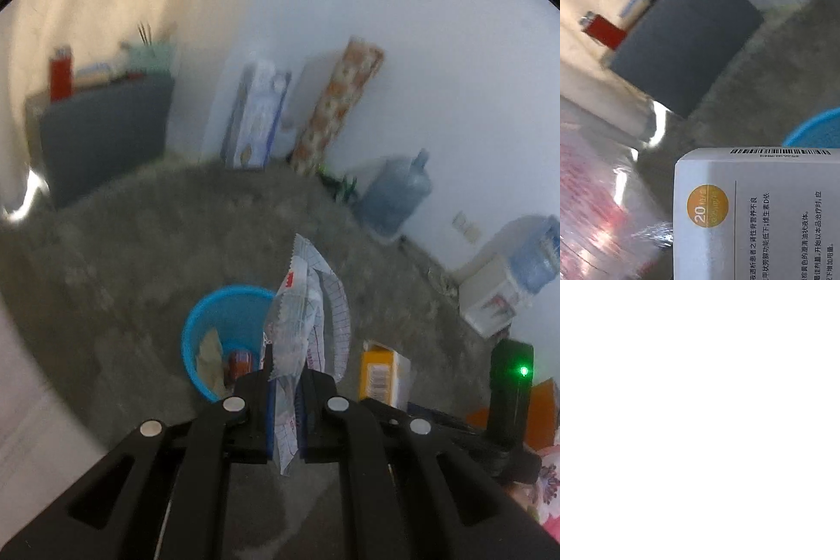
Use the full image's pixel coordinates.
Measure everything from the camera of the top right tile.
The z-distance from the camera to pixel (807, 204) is 8.4 centimetres.
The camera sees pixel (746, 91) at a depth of 96.6 centimetres.
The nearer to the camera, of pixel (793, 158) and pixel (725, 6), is pixel (793, 158).
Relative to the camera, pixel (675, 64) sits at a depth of 105.8 centimetres.
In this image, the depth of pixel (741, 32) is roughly 111.5 centimetres.
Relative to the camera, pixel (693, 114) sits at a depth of 113.2 centimetres.
